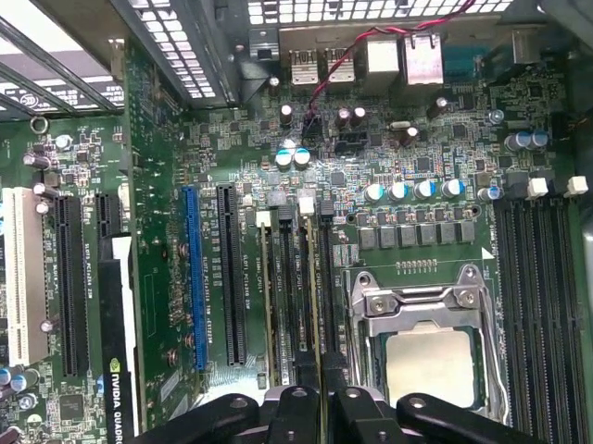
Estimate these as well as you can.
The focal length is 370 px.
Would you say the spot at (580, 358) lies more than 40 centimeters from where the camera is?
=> no
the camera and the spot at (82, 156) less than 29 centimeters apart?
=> yes
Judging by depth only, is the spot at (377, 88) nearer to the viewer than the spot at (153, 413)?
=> no
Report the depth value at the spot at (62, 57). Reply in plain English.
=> 13.8 centimeters from the camera.
